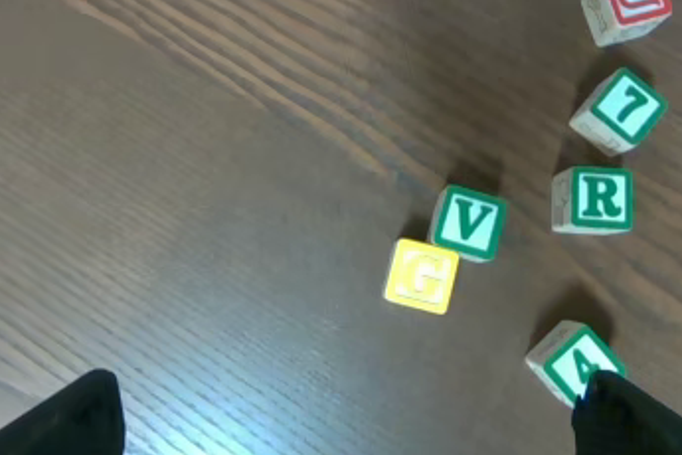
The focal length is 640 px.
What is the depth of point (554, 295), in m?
0.332
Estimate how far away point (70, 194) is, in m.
0.342
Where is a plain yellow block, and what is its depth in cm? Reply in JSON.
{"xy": [426, 266], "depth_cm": 30.5}
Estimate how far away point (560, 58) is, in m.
0.351
